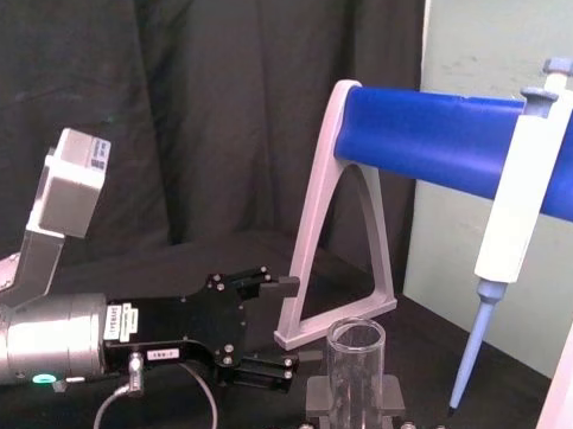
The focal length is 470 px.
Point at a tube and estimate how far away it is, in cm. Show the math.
Position in the image: (355, 339)
Edges: (331, 401), (381, 401)
Apparent size = 381 - 331 = 50 px
True size ≈ 1.5 cm
Depth = focal length × true size / apparent size = 470 × 1.5 / 50 = 14.1 cm
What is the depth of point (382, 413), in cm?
14.1
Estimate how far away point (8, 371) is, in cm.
28.9
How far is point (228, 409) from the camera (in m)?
0.419
